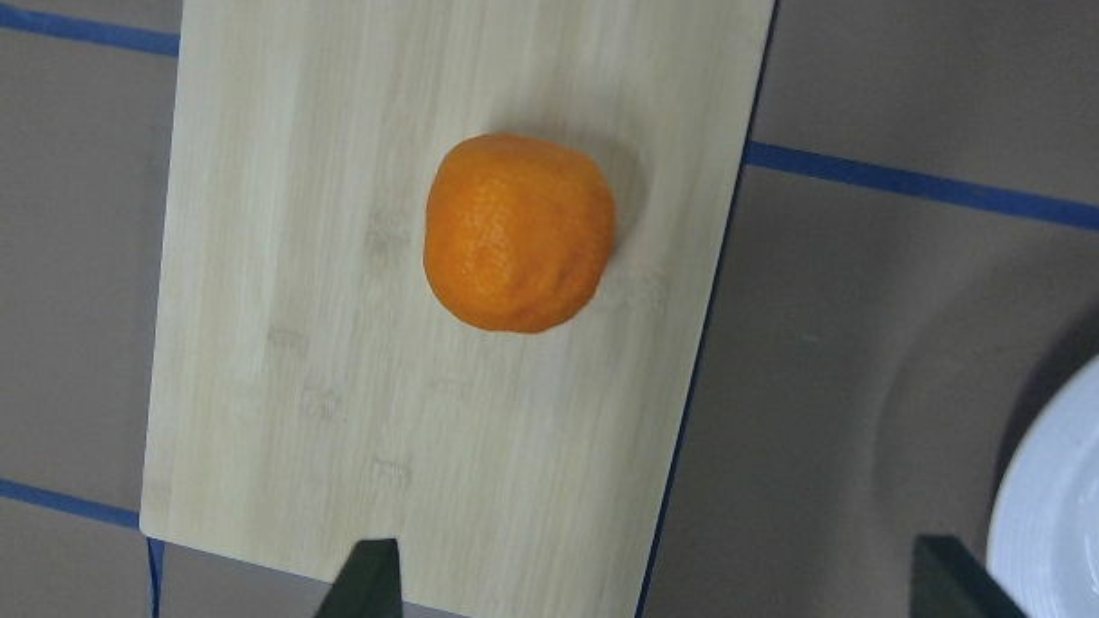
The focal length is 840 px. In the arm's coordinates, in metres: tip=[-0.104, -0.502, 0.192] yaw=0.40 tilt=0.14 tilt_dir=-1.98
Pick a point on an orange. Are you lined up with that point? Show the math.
Orange: at (519, 206)
Spot straight below the gripper: (660, 308)
Error right in the picture ~ -0.046 m
Error up in the picture ~ 0.050 m
Picture right, in the arm's axes = (cos(yaw), sin(yaw)) = (cos(0.40), sin(0.40)) = (0.921, 0.389)
Picture up, in the arm's axes = (-sin(yaw), cos(yaw)) = (-0.389, 0.921)
Move = error right * picture right + error up * picture up = -0.046 * (0.921, 0.389) + 0.050 * (-0.389, 0.921) = (-0.062, 0.028) m
Goal = tip + move = (-0.104, -0.502) + (-0.062, 0.028) = (-0.166, -0.474) m
Length of the move = sqrt((-0.062)**2 + 0.028**2) = 0.068 m
Lined up (within 0.02 m)? 0.068 >= 0.02, so no
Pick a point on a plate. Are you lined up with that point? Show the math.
Plate: at (1074, 517)
Spot straight below the gripper: (660, 308)
Error right in the picture ~ 0.169 m
Error up in the picture ~ -0.085 m
Picture right, in the arm's axes = (cos(yaw), sin(yaw)) = (cos(0.40), sin(0.40)) = (0.921, 0.389)
Picture up, in the arm's axes = (-sin(yaw), cos(yaw)) = (-0.389, 0.921)
Move = error right * picture right + error up * picture up = 0.169 * (0.921, 0.389) + (-0.085) * (-0.389, 0.921) = (0.189, -0.013) m
Goal = tip + move = (-0.104, -0.502) + (0.189, -0.013) = (0.085, -0.515) m
Length of the move = sqrt(0.189**2 + (-0.013)**2) = 0.189 m
Lined up (within 0.02 m)? 0.189 >= 0.02, so no
